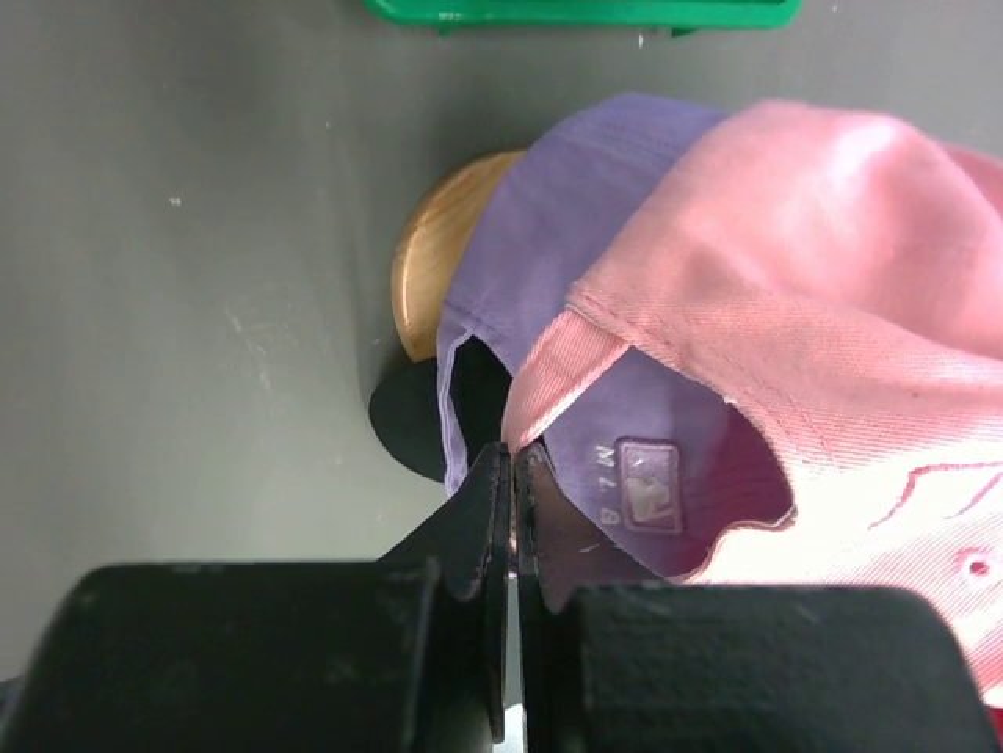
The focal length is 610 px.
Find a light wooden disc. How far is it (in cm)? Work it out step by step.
Location: (441, 226)
Opposite edges: (399, 337), (478, 159)
Apparent size = sqrt((478 - 399)^2 + (337 - 159)^2) = 195 px
Actual size: about 10.6 cm
Depth = focal length * actual size / apparent size = 610 * 10.6 / 195 = 33.2 cm
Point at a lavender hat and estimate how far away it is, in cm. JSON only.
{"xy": [655, 458], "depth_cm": 17.6}
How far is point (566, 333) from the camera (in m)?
0.139
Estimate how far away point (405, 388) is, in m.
0.348
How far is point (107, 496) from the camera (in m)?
0.309
